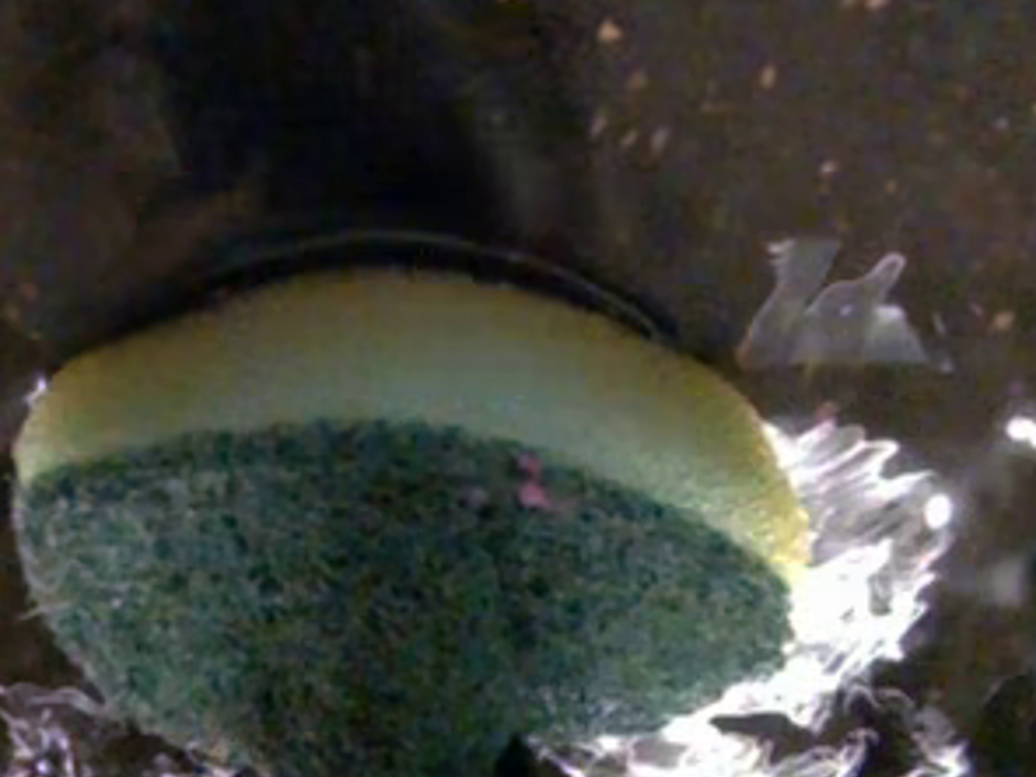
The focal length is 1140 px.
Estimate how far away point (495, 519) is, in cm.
7.8
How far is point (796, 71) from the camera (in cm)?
8.8
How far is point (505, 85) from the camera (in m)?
0.085
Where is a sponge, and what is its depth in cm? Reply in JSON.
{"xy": [411, 523], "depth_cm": 7.8}
